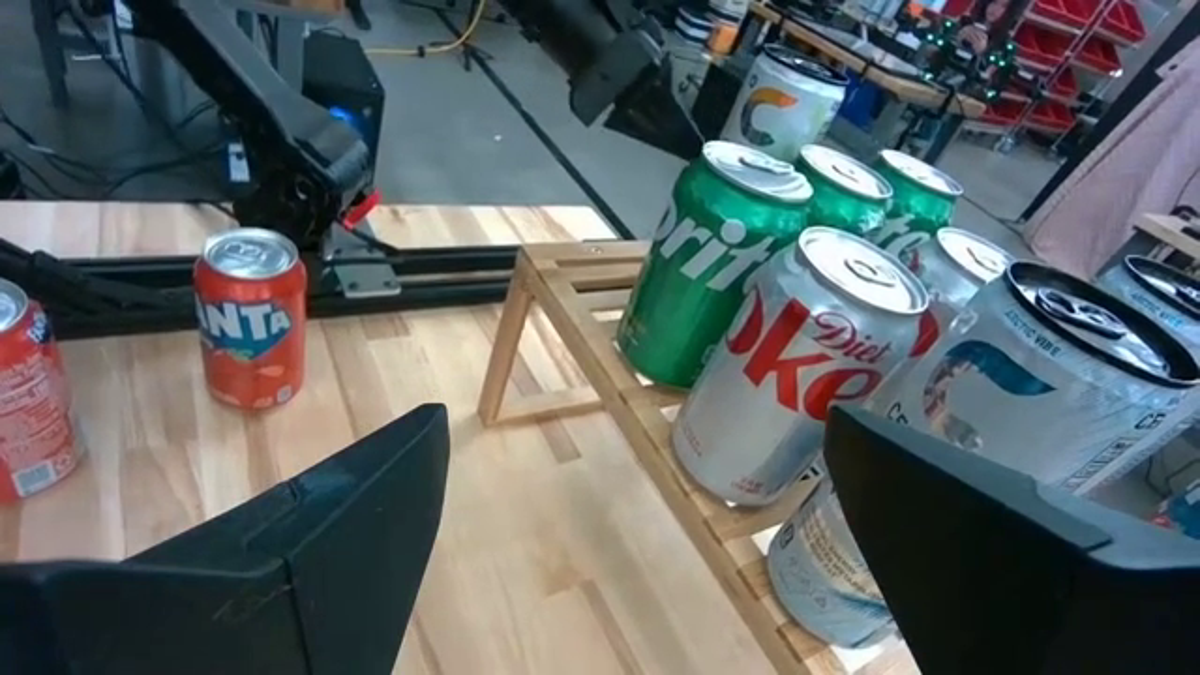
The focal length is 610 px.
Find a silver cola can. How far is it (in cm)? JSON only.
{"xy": [822, 330], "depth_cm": 22.1}
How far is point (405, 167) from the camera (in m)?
2.385
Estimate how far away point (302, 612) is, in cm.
6.1
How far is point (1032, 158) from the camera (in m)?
5.287
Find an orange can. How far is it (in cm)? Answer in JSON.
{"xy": [252, 278], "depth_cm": 37.0}
